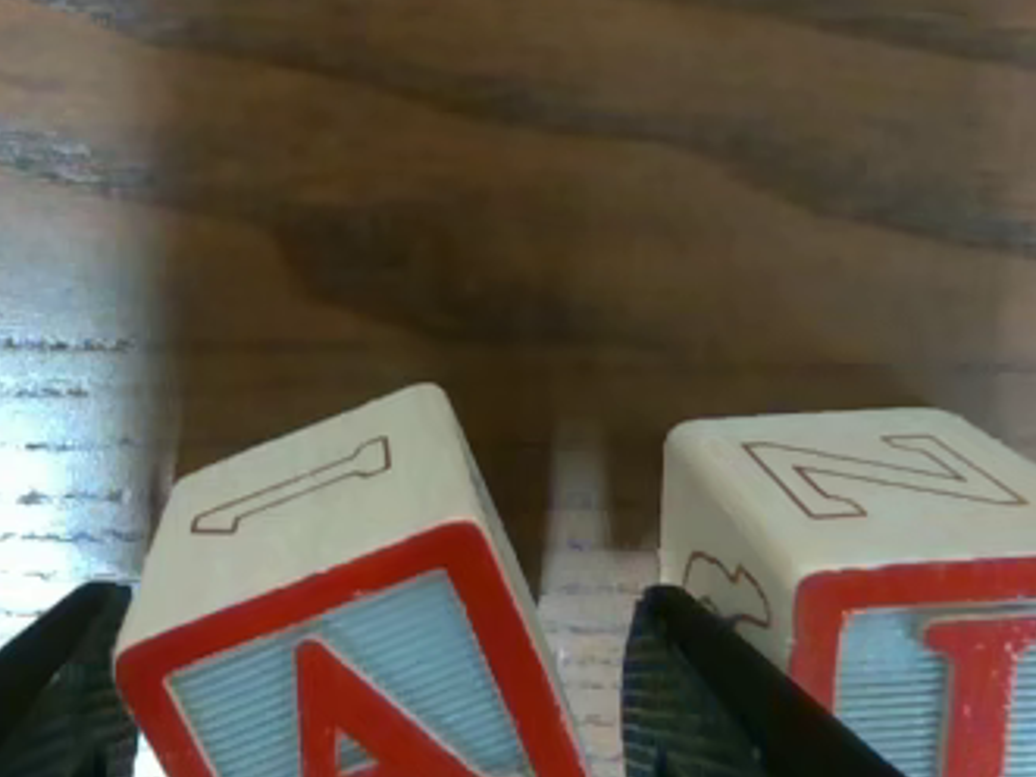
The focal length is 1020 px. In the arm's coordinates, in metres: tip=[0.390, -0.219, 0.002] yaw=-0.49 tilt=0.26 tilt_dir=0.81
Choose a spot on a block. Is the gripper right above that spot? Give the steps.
Block: at (946, 590)
Going straight down, the gripper lands at: (363, 638)
Gap right in the picture: about 0.042 m
Gap up in the picture: about 0.015 m
Picture right, in the arm's axes = (cos(yaw), sin(yaw)) = (cos(-0.49), sin(-0.49)) = (0.882, -0.471)
Picture up, in the arm's axes = (-sin(yaw), cos(yaw)) = (0.471, 0.882)
Move = gap right * picture right + gap up * picture up = 0.042 * (0.882, -0.471) + 0.015 * (0.471, 0.882) = (0.044, -0.007) m
New position = tip + move = (0.390, -0.219) + (0.044, -0.007) = (0.434, -0.226) m
Distance to move = sqrt(0.044^2 + (-0.007)^2) = 0.045 m
Lined up (within 0.02 m)? 0.045 >= 0.02, so no
